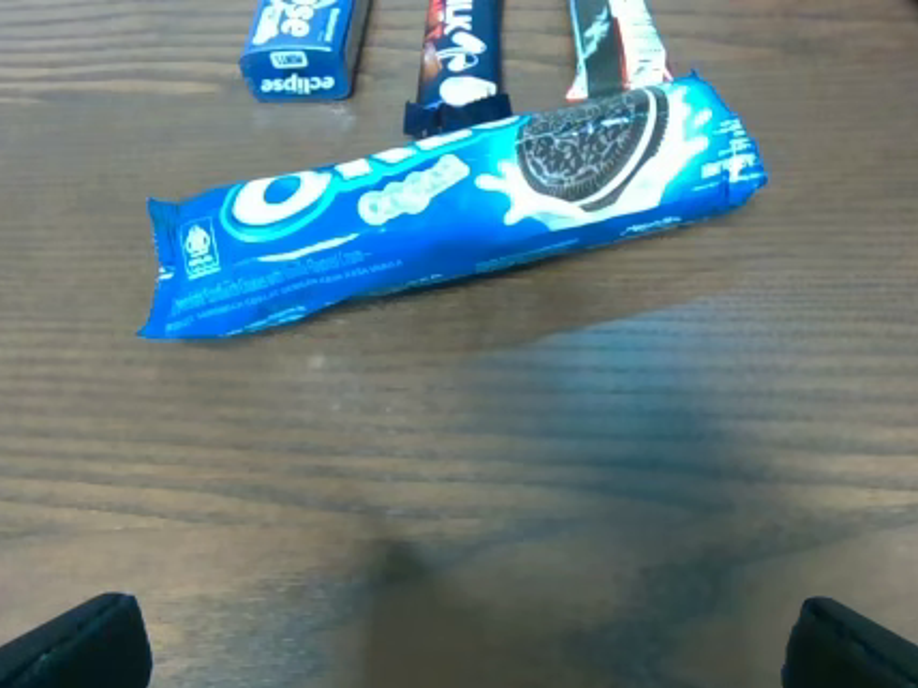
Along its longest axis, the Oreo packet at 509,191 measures 6.7in.
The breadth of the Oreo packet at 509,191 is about 1.5in.
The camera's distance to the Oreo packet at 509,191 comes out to 7.6in.
